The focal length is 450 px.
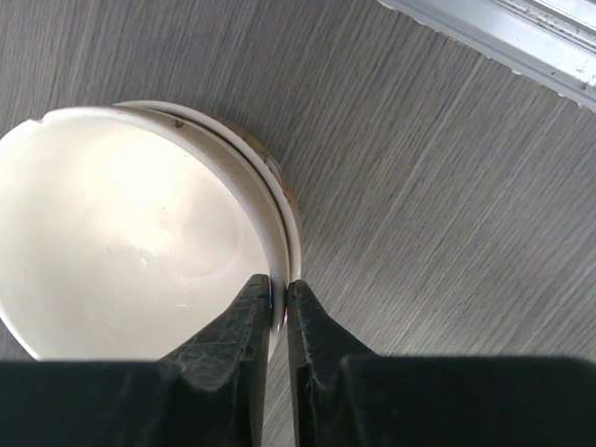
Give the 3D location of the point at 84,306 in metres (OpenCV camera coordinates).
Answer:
(-0.089, 0.035, 0.183)

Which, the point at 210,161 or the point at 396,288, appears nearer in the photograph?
the point at 210,161

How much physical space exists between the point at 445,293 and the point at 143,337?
143 mm

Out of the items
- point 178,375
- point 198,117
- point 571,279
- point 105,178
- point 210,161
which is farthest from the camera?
point 571,279

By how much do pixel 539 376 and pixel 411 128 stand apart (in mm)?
178

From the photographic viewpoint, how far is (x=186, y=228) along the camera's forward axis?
7.80 inches

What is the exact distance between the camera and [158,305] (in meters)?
0.196

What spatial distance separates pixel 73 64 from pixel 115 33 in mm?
30

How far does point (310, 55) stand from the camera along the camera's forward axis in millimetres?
201

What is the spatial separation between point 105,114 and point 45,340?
0.312ft

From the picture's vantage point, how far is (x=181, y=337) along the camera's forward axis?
0.624 ft

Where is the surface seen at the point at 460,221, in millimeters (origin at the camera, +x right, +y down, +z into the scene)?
(75, -1, 208)

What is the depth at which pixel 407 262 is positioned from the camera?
0.219m

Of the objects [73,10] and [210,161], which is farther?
[73,10]

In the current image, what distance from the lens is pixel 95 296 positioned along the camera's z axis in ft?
0.610

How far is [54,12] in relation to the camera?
22.2 cm

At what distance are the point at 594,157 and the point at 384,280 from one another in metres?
0.105

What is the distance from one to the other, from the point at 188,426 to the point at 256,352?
0.169 feet

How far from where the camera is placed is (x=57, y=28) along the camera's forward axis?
224 millimetres

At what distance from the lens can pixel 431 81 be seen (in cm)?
19.3

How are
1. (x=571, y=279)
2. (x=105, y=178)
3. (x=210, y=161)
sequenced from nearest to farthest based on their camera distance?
(x=210, y=161) < (x=105, y=178) < (x=571, y=279)

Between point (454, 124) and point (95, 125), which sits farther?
point (454, 124)

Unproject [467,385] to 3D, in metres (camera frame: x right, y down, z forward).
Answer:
(0.013, 0.012, 0.034)
